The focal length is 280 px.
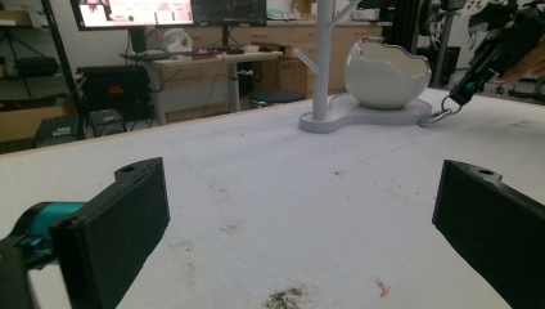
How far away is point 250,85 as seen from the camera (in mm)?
2433

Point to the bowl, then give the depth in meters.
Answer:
[386, 74], 0.404 meters

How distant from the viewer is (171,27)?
1611 mm

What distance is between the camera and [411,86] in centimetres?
41.0

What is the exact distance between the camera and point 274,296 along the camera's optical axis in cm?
14.8

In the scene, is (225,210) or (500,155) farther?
(500,155)

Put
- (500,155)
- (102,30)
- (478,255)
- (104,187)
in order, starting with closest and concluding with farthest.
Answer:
(478,255) < (104,187) < (500,155) < (102,30)

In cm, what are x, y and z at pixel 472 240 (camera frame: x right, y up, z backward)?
(5.7, -2.5, -7.8)

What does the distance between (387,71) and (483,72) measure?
13.6cm

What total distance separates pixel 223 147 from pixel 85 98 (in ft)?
8.281

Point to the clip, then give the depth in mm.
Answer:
[436,117], 438 mm

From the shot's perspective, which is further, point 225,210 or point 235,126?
point 235,126

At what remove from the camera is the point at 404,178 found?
267 mm

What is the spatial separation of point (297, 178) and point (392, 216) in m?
0.091

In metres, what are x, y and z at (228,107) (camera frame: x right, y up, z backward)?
(-0.337, 0.355, -2.165)

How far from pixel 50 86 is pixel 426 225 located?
10.148 ft

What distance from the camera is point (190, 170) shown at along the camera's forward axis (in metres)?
0.283

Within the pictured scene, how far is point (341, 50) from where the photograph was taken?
3043 millimetres

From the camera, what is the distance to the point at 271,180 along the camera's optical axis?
10.33 inches
